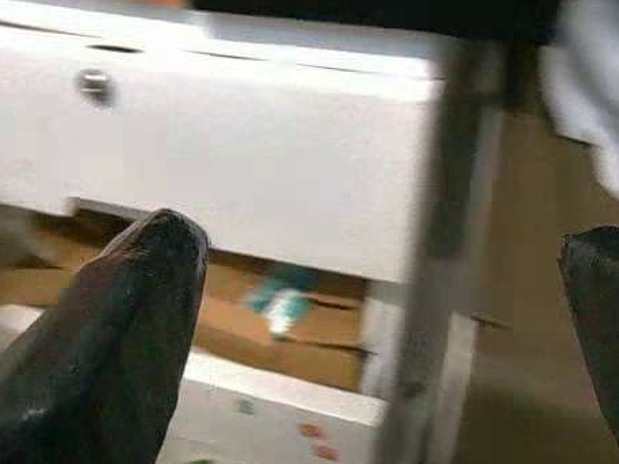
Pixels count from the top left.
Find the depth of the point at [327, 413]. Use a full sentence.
Looking through the camera, the point at [327, 413] is about 45.3 centimeters away.
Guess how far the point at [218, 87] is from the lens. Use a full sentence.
Measured from the camera, the point at [218, 87] is 31.6 centimeters away.
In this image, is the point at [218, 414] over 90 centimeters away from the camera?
no
